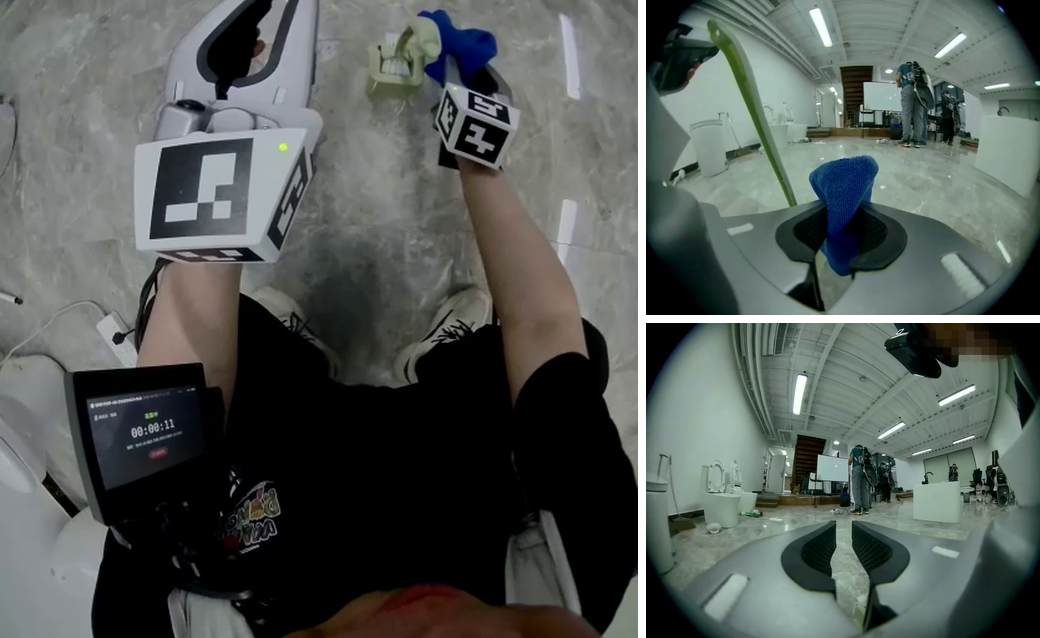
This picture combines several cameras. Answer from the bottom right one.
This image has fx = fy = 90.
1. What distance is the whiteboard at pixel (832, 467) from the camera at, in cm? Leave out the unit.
307.2
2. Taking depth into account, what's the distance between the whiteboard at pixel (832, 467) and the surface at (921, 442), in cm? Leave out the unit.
471.7
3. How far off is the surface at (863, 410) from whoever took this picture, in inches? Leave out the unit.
93.6
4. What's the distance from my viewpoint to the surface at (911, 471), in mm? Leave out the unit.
5432
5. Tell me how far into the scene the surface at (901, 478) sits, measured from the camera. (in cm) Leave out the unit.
592.2
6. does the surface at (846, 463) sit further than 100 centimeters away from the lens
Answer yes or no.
yes
